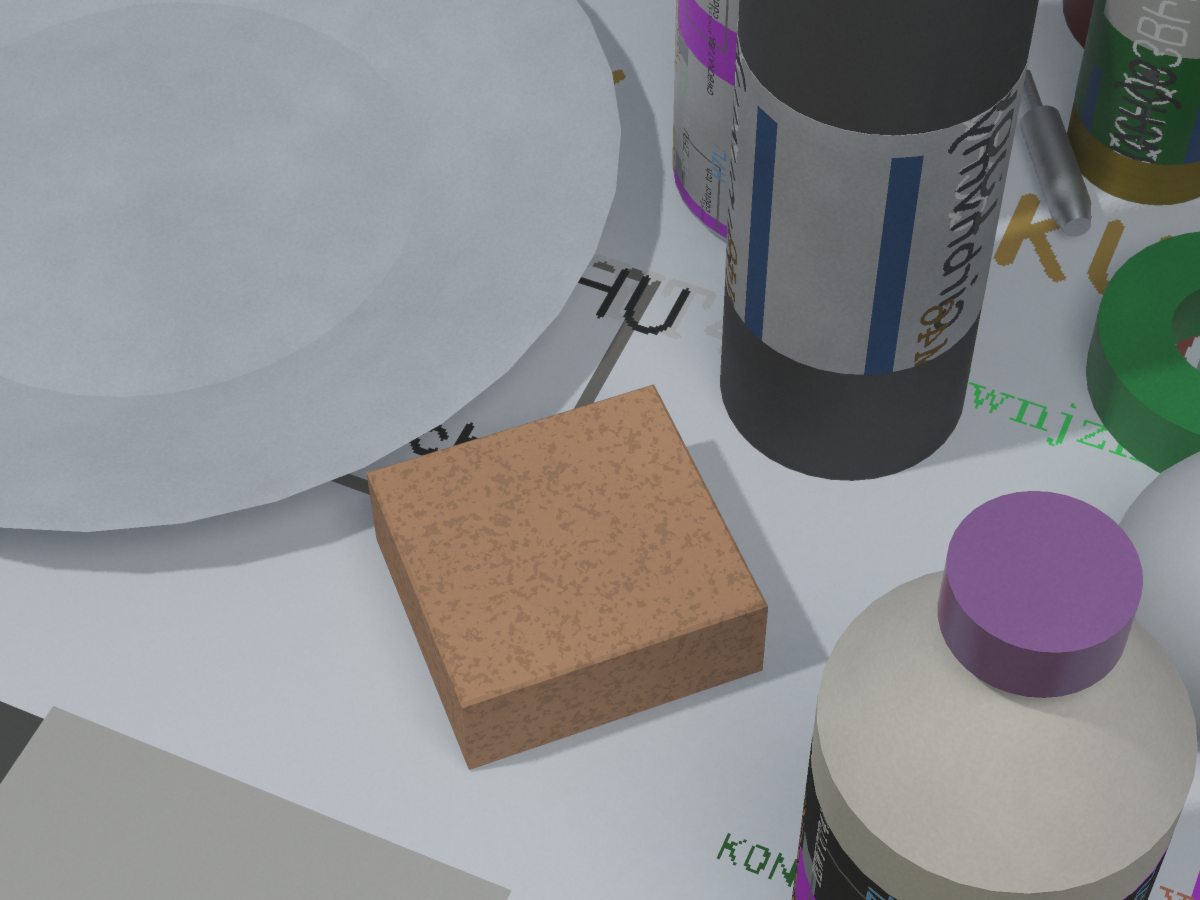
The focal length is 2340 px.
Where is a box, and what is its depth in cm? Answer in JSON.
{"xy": [566, 574], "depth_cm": 50.6}
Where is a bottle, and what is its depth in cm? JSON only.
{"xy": [1000, 724], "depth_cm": 36.6}
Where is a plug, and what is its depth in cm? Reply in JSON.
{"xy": [1055, 163], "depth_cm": 60.2}
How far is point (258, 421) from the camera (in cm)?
55.3
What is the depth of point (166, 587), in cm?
53.8
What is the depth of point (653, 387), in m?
0.537
